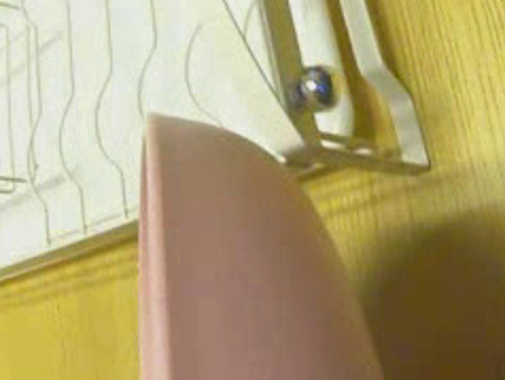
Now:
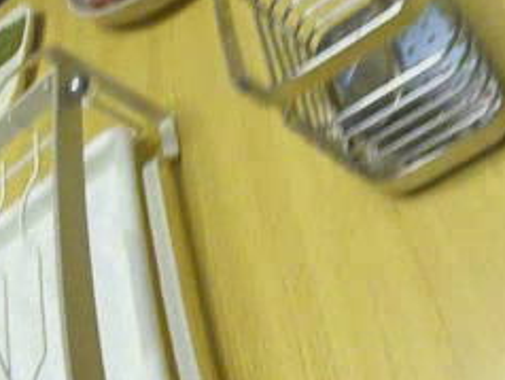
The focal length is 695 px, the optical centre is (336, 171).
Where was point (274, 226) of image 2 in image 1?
out of view
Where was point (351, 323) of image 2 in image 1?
out of view
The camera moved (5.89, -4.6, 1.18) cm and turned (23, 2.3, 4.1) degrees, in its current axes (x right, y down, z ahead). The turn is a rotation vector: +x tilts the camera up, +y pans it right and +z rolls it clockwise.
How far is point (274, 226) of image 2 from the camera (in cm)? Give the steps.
Match in image 1: out of view, so can't triangulate
Depth by eye ≈ 31.7 cm
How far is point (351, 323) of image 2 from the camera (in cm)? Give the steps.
Match in image 1: out of view, so can't triangulate
Depth by eye ≈ 26.7 cm
